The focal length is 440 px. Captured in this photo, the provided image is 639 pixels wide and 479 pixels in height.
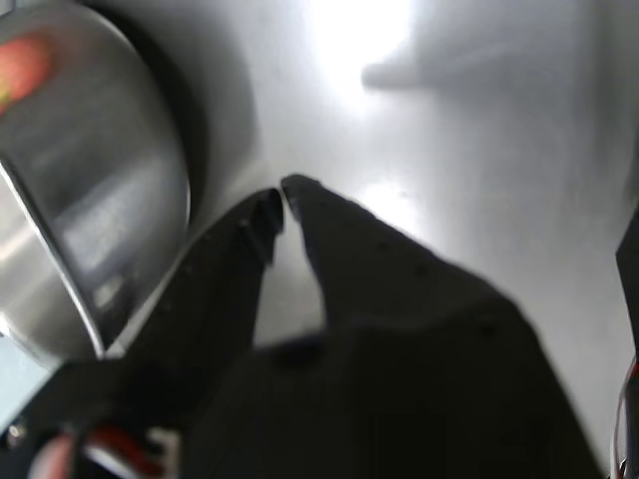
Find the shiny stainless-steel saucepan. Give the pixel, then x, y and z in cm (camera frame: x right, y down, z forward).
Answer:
[81,179], at (-8.0, -2.2, 13.3)

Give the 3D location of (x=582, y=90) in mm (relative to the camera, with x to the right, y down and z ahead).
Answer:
(100, -56, 121)

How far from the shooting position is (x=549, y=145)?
140 mm

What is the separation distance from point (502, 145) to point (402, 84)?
45mm

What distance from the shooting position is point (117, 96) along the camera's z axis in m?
0.152

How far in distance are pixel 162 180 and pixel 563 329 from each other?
21.2 cm

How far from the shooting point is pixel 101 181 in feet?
0.466

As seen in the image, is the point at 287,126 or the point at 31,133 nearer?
the point at 31,133

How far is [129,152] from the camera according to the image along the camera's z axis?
0.512 feet

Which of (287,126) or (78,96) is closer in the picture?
(78,96)

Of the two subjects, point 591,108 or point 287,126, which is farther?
point 287,126

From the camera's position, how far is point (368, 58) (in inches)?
5.85

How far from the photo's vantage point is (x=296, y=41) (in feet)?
0.504

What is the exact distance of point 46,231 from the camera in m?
0.115

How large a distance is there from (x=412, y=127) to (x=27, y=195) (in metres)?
0.141

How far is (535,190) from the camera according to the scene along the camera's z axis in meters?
0.154

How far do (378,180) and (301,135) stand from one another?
38mm

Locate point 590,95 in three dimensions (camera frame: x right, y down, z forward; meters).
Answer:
(0.103, -0.054, 0.120)
